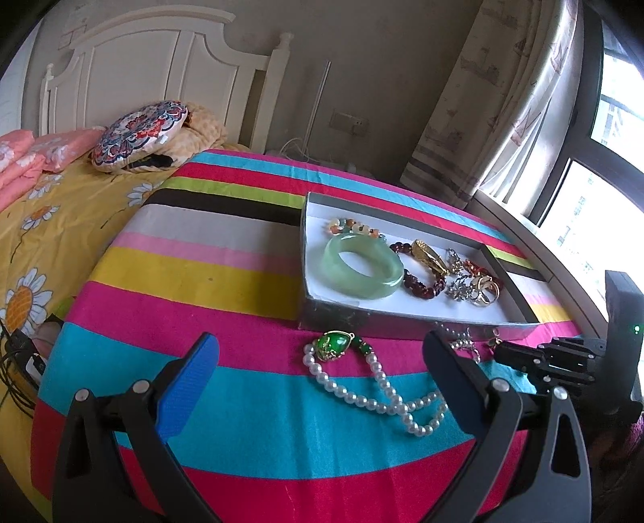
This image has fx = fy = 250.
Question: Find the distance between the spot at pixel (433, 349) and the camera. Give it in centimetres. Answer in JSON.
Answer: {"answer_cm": 9.8}

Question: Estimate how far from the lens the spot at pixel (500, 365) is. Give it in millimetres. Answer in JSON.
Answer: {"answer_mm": 185}

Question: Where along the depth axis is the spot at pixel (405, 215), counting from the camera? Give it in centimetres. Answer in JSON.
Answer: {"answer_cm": 40.7}

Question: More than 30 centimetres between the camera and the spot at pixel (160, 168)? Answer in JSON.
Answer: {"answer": true}

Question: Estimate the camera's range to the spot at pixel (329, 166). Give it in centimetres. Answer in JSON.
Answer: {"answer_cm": 101.3}

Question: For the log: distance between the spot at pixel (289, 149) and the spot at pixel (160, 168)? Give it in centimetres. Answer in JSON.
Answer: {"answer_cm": 55.0}

